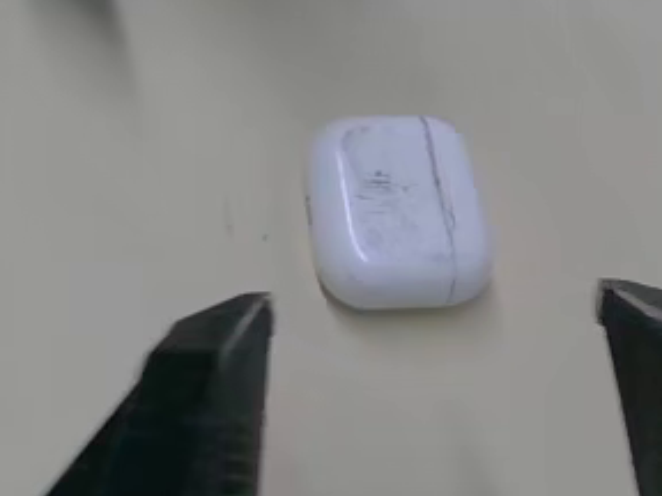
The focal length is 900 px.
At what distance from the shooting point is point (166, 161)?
0.751 ft

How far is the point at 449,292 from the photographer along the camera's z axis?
20.9cm

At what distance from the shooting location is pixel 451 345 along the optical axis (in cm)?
21.9

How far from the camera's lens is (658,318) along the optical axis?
0.09 m

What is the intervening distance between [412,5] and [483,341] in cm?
10.7

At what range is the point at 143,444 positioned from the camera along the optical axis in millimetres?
70

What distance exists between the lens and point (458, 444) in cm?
20.7

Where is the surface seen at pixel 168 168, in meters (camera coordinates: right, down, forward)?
(-0.041, -0.020, 0.228)

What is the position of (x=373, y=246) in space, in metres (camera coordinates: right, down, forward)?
(0.010, 0.000, 0.206)

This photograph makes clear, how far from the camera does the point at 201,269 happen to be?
0.22 meters

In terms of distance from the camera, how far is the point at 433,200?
0.21 meters

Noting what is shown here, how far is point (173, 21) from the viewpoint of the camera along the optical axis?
0.815 ft

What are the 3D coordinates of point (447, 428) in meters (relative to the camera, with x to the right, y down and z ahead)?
(0.027, 0.042, 0.208)
